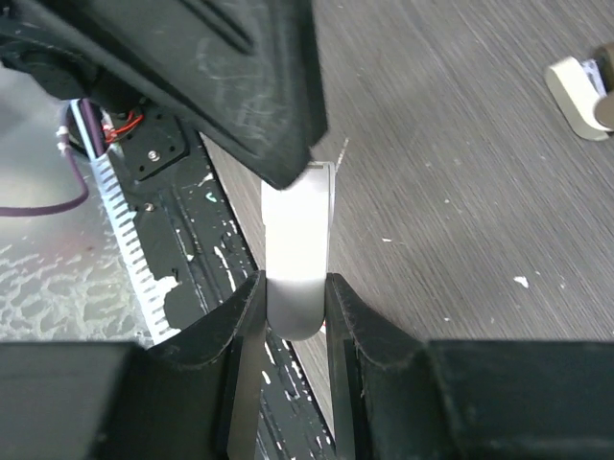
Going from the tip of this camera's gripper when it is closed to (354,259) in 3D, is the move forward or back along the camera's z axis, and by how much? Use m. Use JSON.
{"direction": "forward", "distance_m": 0.175}

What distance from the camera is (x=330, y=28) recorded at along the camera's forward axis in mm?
352

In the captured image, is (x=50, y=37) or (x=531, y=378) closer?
(x=531, y=378)

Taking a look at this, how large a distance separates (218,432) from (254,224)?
29.2 cm

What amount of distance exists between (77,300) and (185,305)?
13.5 centimetres

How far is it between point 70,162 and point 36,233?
9.1 centimetres

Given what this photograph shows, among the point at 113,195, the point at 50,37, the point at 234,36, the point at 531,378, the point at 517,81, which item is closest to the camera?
the point at 531,378

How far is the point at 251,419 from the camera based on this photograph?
96 millimetres

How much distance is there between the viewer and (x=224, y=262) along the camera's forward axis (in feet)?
1.178

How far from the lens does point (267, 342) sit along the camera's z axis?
0.340 metres

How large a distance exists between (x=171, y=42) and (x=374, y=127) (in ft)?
0.861

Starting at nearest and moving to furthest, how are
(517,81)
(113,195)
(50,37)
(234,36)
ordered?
(234,36) < (50,37) < (517,81) < (113,195)

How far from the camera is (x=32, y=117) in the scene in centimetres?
45.0

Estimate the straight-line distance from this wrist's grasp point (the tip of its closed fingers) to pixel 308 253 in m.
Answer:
0.020

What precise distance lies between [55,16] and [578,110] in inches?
12.38

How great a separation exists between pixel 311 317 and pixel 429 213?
20.5 cm

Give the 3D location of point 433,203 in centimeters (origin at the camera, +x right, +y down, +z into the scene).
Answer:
(10.8, -2.5, 31.0)

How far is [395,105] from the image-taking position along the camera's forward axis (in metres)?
0.327

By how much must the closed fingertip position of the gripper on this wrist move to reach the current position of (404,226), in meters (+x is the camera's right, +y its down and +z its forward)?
(0.088, -0.024, 0.165)

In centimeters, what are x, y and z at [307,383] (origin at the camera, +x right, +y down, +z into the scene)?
(0.5, 13.0, 32.6)

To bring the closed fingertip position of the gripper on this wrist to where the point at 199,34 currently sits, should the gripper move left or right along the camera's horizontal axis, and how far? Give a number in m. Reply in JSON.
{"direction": "left", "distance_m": 0.023}

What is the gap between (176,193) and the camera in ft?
1.251

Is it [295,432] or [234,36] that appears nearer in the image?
[234,36]

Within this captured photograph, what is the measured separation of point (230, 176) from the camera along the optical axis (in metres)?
0.367

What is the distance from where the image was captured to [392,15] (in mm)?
335

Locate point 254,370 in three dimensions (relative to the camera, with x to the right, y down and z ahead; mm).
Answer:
(-13, 37, 102)

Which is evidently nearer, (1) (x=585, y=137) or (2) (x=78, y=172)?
(1) (x=585, y=137)
